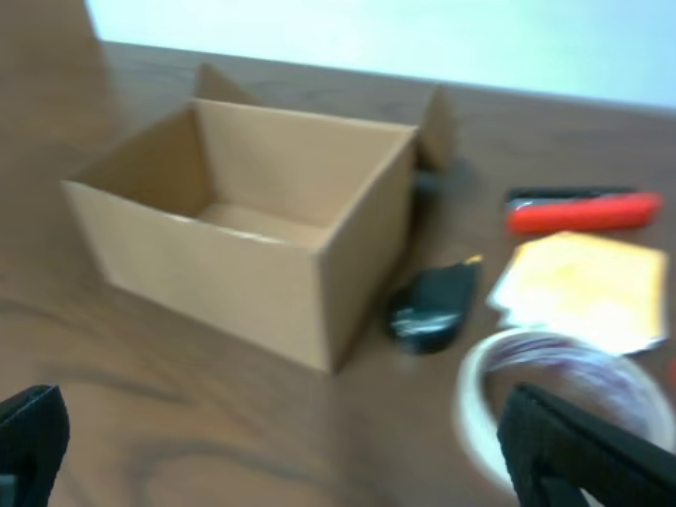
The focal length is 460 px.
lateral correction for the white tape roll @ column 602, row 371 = right
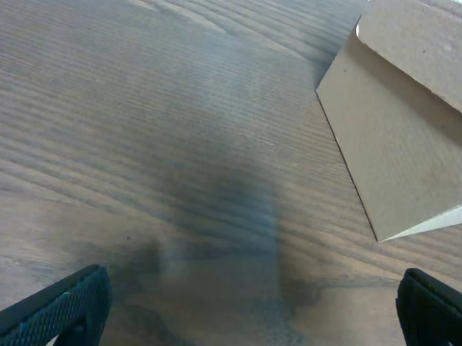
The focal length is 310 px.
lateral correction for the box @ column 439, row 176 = right
